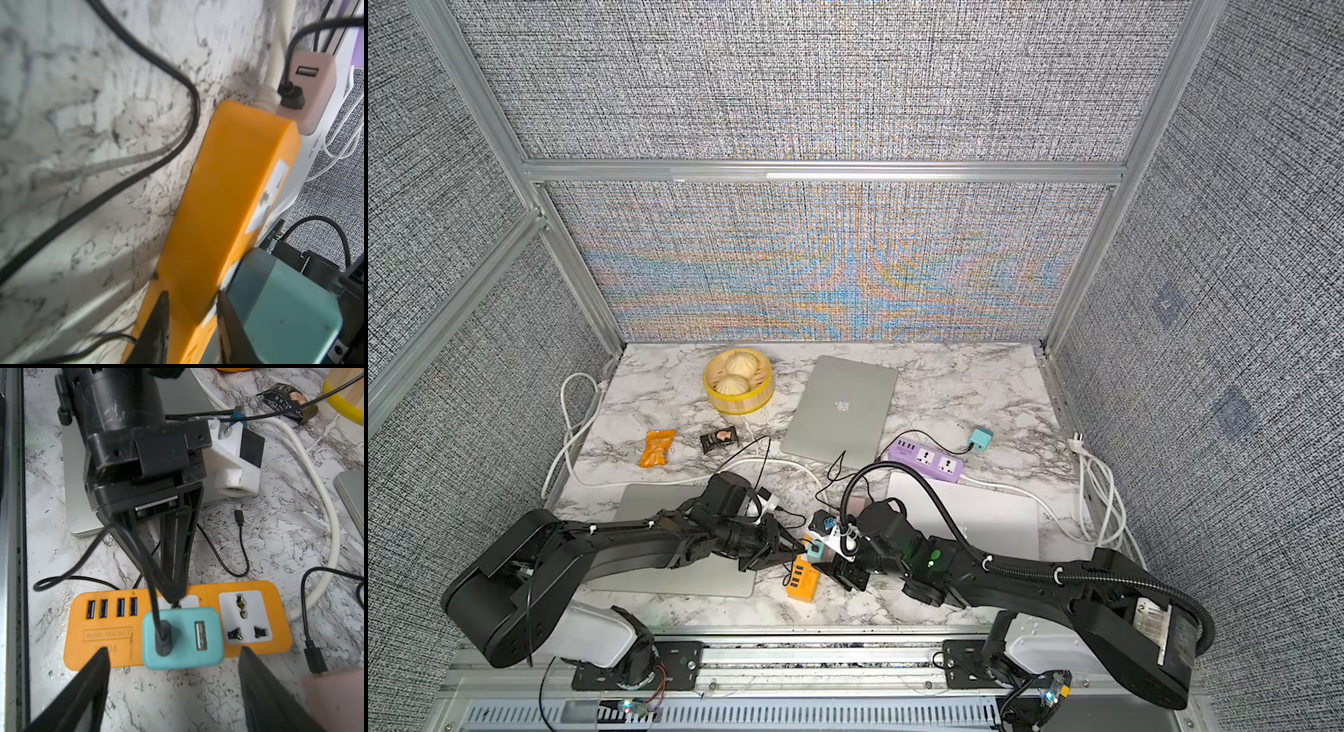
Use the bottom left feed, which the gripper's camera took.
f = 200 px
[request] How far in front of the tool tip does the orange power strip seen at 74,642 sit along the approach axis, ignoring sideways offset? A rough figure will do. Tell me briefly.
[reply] Estimated 3 cm.
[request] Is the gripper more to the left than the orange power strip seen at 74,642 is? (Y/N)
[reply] N
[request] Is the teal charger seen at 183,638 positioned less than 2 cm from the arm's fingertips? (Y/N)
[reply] Y
